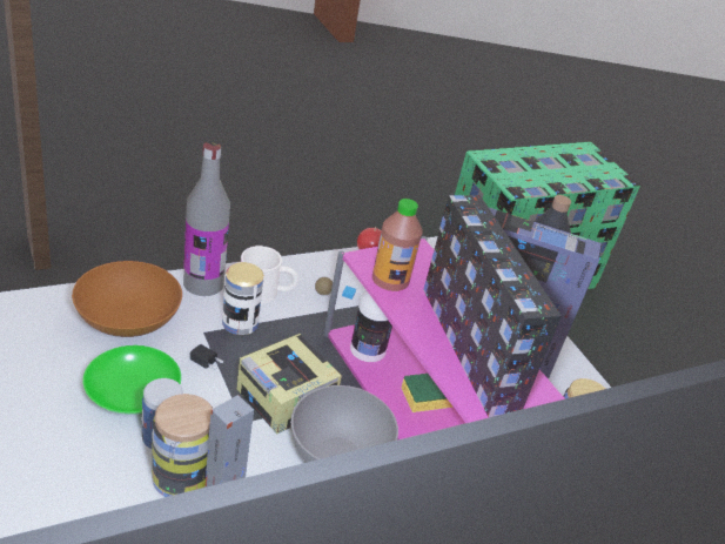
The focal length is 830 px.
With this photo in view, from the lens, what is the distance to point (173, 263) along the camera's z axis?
105.28 inches

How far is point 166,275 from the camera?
1527mm

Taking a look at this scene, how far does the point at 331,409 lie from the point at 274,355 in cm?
13.0

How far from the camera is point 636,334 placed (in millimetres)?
2782

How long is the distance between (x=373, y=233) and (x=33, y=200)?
3.823 feet

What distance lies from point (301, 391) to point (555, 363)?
1.633ft

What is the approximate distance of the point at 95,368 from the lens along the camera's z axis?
4.461ft

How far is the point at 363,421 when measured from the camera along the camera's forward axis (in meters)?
1.358

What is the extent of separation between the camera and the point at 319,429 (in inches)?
53.06

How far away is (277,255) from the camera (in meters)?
1.584

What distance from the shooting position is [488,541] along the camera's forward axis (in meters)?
0.816

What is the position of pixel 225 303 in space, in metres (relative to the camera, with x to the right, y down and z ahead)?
(-0.243, 0.056, 1.480)

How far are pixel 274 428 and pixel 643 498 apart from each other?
0.622 m

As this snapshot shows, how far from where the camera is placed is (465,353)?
1241 mm

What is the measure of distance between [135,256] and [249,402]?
4.661 feet

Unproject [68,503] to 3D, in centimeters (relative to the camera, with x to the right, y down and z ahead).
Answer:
(-41.3, 32.6, 118.3)

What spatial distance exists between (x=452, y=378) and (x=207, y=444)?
1.199ft

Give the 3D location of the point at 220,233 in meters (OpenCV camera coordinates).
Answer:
(-0.254, -0.069, 1.501)
